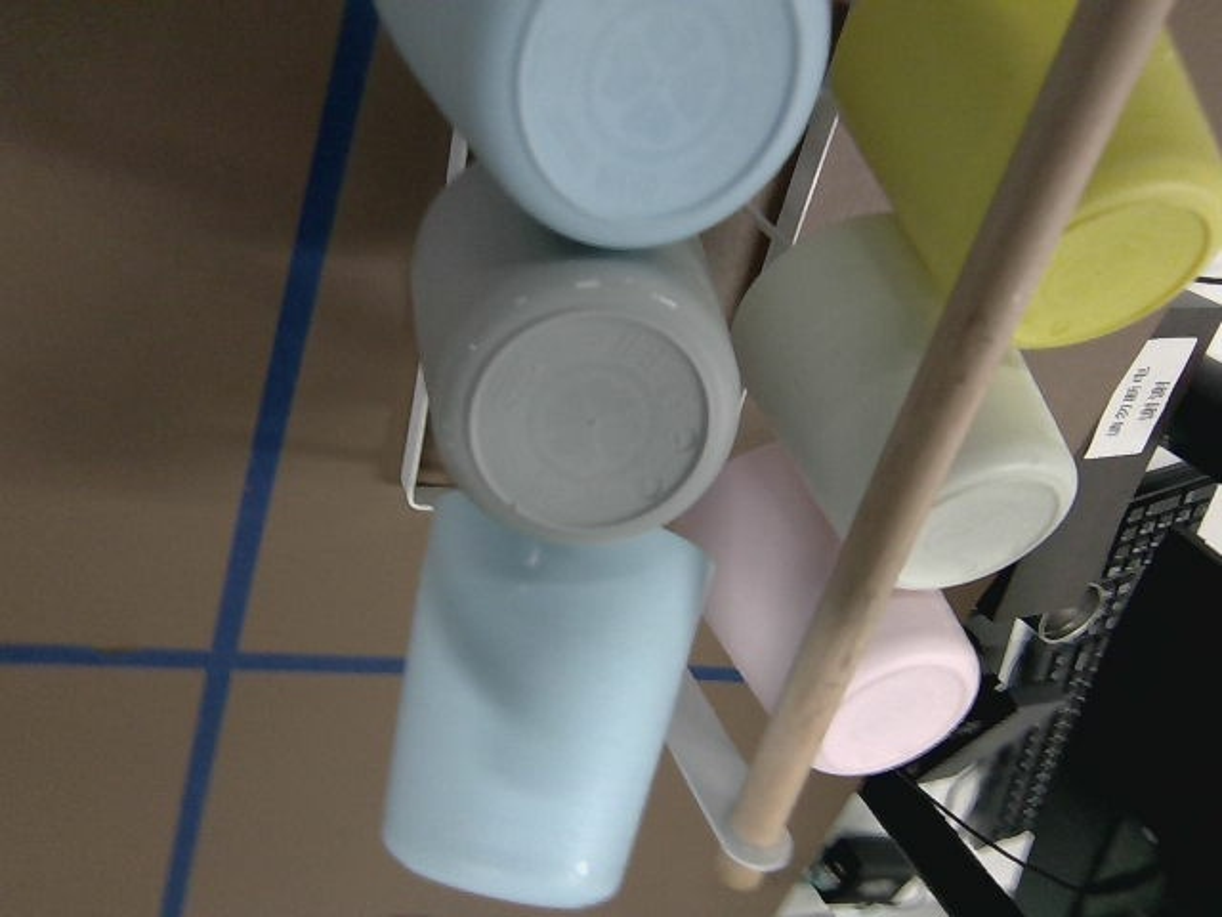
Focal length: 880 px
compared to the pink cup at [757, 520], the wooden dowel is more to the right in this shot.
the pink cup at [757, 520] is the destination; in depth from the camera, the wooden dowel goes farther
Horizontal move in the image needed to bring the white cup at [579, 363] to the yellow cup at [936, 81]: right.
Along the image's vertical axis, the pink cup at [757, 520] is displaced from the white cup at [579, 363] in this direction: down.
